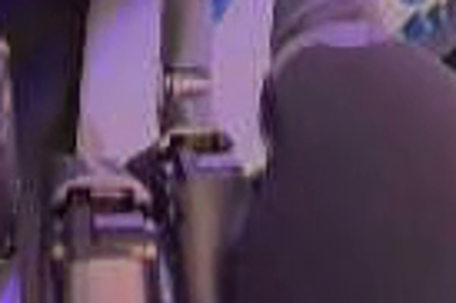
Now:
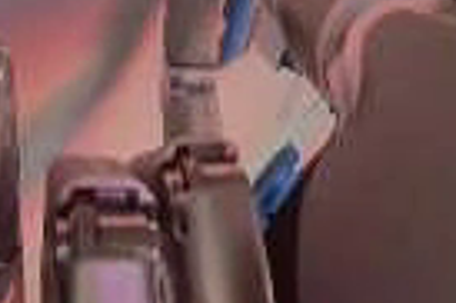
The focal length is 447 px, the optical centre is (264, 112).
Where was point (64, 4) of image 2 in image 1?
out of view
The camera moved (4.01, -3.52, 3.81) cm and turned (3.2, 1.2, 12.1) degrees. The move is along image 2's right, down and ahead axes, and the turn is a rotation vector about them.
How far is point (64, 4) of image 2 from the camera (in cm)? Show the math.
Match in image 1: out of view, so can't triangulate
Estimated depth ≈ 10.0 cm
